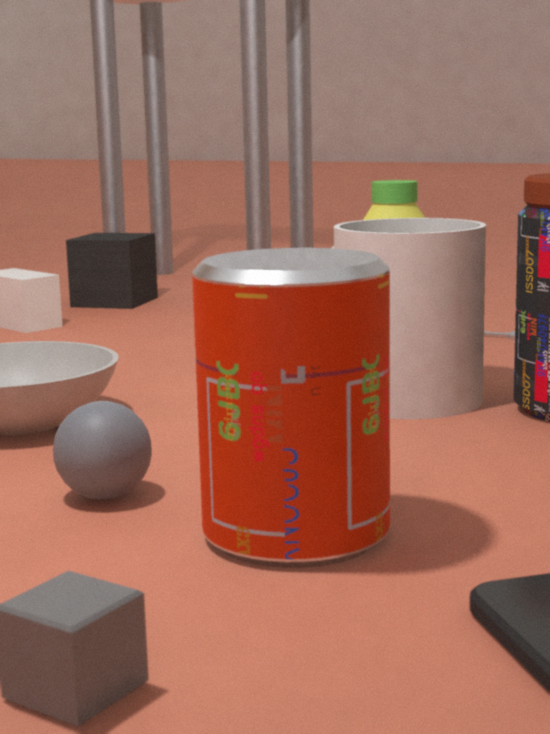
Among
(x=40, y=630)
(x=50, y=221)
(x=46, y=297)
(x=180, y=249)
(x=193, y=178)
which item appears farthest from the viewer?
(x=193, y=178)

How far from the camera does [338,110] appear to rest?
3.526 m

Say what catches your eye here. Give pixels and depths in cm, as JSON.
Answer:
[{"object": "cube", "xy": [112, 270], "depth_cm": 96.8}]

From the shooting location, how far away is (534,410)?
0.596 metres

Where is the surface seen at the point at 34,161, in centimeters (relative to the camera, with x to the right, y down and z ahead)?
(-88.2, -75.1, 412.4)

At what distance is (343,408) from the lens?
0.402 m

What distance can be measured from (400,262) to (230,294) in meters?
0.213

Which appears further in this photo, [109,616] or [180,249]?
[180,249]

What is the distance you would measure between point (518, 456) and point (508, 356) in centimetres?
22.4

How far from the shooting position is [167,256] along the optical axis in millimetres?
1168

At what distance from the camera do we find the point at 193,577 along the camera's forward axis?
409 millimetres

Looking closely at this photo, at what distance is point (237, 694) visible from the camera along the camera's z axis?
326 mm

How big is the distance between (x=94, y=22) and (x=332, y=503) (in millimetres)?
776

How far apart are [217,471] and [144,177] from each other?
2.606m

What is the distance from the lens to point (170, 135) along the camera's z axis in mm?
3947

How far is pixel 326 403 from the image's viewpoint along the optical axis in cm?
39.9

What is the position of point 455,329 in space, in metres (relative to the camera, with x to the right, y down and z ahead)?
(0.097, -0.020, 0.603)

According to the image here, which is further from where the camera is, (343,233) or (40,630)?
(343,233)
